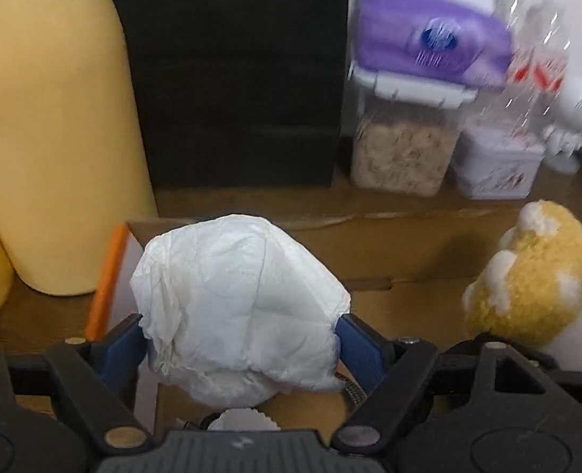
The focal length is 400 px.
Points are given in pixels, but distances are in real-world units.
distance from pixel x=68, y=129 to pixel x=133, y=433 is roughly 20.4 cm
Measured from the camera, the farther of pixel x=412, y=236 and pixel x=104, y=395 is pixel x=412, y=236.
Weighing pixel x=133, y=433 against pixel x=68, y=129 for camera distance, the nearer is pixel x=133, y=433.
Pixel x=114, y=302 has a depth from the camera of 19.9 cm.
